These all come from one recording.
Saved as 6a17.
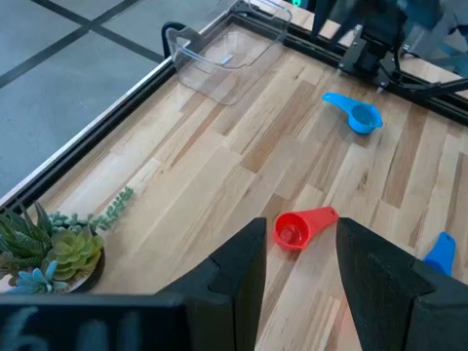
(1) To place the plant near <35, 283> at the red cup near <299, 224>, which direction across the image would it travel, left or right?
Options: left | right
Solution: right
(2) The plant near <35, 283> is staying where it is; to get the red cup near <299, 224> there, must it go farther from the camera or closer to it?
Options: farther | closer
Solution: closer
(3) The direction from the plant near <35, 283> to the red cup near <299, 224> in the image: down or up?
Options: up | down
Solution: up
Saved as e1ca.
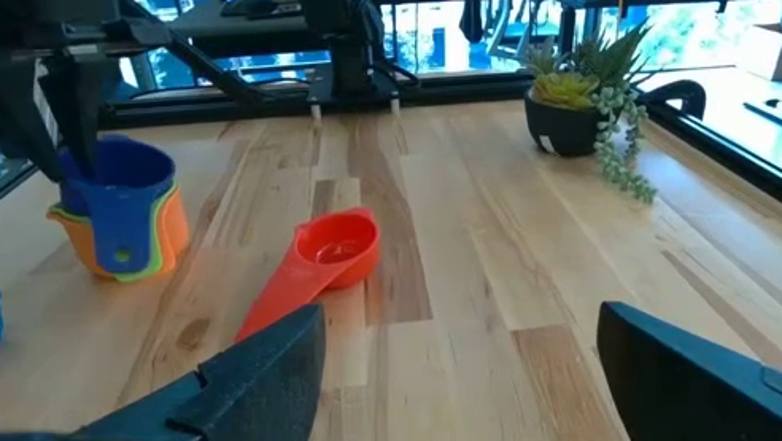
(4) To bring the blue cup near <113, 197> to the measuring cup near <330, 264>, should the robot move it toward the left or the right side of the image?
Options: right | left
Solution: right
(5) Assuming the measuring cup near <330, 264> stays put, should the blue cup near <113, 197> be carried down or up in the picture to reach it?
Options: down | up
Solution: down
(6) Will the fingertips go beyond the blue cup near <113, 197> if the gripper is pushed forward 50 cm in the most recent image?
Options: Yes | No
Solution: Yes
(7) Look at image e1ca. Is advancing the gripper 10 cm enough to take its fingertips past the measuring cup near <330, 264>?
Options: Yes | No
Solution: No
